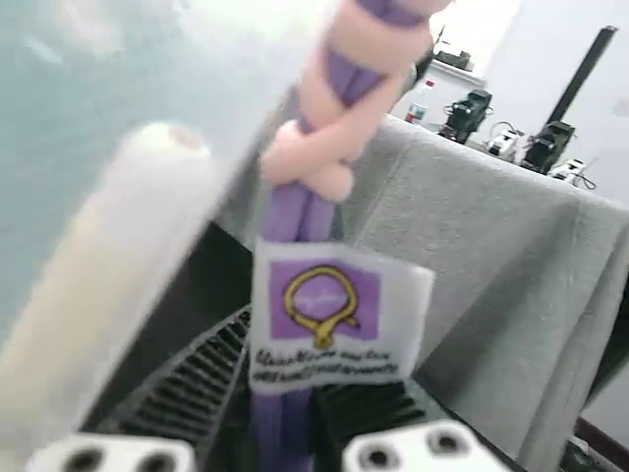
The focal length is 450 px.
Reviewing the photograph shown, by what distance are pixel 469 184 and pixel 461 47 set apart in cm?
240.2

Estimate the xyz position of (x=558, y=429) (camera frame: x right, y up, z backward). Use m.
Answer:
(0.299, -0.236, -0.531)

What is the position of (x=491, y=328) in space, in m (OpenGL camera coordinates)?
(0.217, -0.115, -0.526)

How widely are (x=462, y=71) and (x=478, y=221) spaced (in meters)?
2.34

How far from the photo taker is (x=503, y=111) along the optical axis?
7.879 ft

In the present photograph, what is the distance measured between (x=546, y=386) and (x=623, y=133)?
1.86 meters

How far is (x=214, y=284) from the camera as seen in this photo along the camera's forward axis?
1.824 feet

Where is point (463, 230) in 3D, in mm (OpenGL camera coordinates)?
(181, 0, -519)

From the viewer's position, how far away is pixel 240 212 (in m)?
0.65

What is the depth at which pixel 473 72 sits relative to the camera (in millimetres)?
2529

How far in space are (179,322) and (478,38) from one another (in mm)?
2570

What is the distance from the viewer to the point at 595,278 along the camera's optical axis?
0.49 m

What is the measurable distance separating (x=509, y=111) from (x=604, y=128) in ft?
1.65

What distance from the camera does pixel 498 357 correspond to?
52.2cm

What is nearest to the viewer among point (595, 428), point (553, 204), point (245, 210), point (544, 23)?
point (553, 204)

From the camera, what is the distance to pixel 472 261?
52.4 cm

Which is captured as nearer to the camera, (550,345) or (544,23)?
(550,345)

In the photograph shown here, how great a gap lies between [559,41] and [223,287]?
2.32 metres

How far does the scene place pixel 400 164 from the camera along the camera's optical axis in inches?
20.67

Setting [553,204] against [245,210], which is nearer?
[553,204]

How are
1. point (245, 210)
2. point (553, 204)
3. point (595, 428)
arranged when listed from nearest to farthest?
point (553, 204) → point (245, 210) → point (595, 428)

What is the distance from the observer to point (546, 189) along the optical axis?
491mm

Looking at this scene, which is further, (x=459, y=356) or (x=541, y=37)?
(x=541, y=37)
